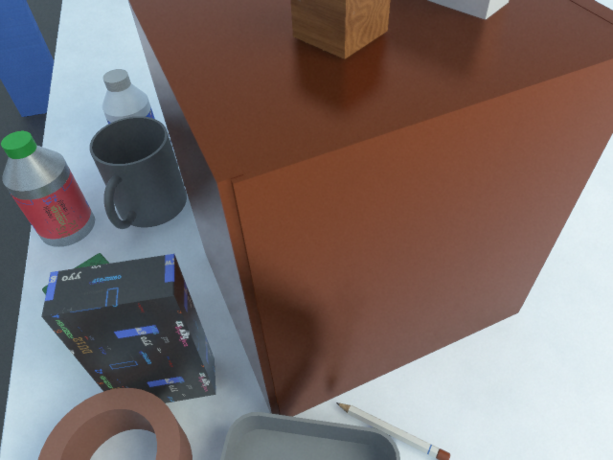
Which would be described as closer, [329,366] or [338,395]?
[329,366]

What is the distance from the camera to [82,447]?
43.1 cm

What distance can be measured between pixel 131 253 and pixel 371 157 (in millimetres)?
416

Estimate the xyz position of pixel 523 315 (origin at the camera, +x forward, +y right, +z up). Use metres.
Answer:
(0.523, 0.223, -0.088)

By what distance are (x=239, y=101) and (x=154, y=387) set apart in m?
0.288

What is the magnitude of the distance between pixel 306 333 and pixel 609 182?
492 mm

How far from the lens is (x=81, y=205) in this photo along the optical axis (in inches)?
23.53

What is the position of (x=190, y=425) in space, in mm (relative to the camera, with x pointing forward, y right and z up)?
(462, -106, -178)

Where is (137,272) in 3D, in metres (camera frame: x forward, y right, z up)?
(0.366, -0.122, -0.031)

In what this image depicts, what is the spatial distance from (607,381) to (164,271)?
16.27 inches

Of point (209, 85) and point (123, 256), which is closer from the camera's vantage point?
point (209, 85)

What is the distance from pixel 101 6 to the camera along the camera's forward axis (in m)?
1.016

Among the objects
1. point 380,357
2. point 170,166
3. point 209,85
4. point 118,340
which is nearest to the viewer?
point 209,85

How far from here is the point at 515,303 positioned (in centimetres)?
50.2

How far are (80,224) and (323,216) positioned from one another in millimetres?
425

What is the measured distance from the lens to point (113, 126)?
59.8cm

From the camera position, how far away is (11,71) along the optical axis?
1.920 meters

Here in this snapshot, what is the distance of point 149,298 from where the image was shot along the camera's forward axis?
35.1cm

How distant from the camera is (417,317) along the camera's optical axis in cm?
42.7

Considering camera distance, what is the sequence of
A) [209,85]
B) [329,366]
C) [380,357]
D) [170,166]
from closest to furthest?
[209,85]
[329,366]
[380,357]
[170,166]

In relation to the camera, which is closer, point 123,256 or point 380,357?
point 380,357

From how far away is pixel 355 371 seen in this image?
45.2 centimetres

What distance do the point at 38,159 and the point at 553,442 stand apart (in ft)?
1.865
